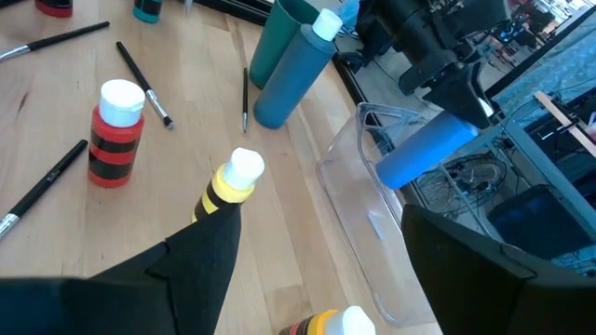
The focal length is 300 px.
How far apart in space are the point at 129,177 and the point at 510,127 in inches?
124.76

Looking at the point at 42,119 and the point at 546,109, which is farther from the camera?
the point at 546,109

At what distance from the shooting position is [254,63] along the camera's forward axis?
1.469 ft

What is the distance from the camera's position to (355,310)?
7.81 inches

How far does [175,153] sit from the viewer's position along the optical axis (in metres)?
0.32

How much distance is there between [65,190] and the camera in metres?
0.24

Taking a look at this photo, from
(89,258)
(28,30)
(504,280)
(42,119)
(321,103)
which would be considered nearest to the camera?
(504,280)

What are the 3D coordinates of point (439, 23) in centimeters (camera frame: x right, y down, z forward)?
(16.0, -15.8, 33.7)

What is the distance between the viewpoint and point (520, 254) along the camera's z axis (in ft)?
0.23

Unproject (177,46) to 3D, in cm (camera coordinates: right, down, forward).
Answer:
(-16.7, -16.6, 42.2)

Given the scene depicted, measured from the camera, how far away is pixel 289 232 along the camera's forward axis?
33.4 centimetres

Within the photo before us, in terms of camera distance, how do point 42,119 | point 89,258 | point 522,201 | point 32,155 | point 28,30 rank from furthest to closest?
point 522,201 > point 28,30 > point 42,119 > point 32,155 > point 89,258

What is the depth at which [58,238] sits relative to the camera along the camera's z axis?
0.22 m

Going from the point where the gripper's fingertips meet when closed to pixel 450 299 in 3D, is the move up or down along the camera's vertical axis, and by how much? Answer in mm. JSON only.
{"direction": "down", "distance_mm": 17}

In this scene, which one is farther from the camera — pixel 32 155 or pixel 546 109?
pixel 546 109

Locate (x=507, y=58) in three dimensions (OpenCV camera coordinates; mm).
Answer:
(3047, -1543, 4346)

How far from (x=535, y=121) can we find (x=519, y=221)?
928mm

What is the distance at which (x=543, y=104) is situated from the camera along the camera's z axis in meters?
2.43

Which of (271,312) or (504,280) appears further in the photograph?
(271,312)

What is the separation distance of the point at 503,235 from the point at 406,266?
99.52 inches

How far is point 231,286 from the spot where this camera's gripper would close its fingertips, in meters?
0.19

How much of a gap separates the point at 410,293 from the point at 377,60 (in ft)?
11.14

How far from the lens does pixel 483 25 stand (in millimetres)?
315

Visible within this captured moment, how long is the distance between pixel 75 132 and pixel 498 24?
1.421 ft

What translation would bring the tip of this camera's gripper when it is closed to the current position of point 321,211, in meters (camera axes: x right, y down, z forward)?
(0.021, 0.040, 0.270)

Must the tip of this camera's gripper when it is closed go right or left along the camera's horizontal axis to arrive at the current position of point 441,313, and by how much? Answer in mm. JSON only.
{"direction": "right", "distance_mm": 30}
